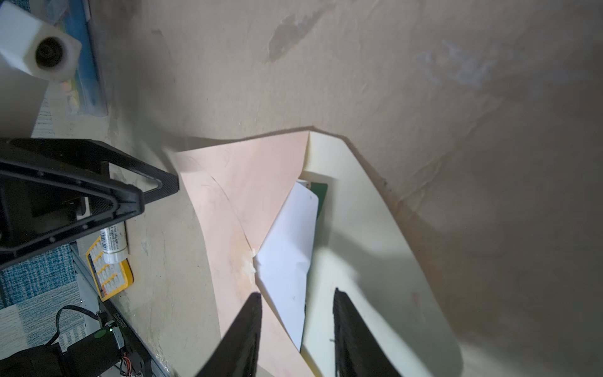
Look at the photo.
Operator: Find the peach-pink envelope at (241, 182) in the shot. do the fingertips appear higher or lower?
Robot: Lower
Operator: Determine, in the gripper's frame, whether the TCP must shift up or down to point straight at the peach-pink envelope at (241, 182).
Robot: Up
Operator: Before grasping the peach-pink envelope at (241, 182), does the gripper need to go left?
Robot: Yes
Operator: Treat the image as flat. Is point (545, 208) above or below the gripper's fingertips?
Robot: Above
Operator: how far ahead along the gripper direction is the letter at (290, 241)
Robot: 4 cm
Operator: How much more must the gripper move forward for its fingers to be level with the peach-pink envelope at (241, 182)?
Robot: 6 cm
